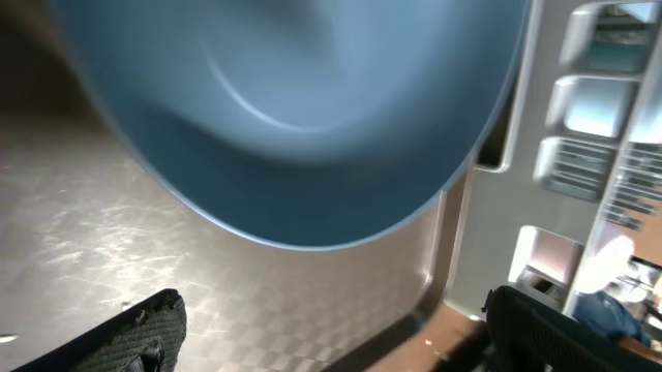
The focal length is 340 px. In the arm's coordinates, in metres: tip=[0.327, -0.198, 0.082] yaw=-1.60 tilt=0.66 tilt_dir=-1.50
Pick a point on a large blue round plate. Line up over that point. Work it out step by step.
Large blue round plate: pixel (304, 110)
Spot straight below the gripper: (270, 249)
Gap right in the image ≈ 0.047 m
Gap up in the image ≈ 0.038 m
Image right, in the arm's axes = (cos(yaw), sin(yaw)) = (cos(-1.60), sin(-1.60)) = (-0.029, -1.000)
Image up, in the arm's axes = (-sin(yaw), cos(yaw)) = (1.000, -0.029)
Move = gap right * image right + gap up * image up = 0.047 * (-0.029, -1.000) + 0.038 * (1.000, -0.029) = (0.037, -0.048) m
Goal = tip + move = (0.327, -0.198) + (0.037, -0.048) = (0.364, -0.246) m
Distance to move = sqrt(0.037^2 + (-0.048)^2) = 0.061 m
Lined up before moving (within 0.02 m)? 0.061 >= 0.02, so no
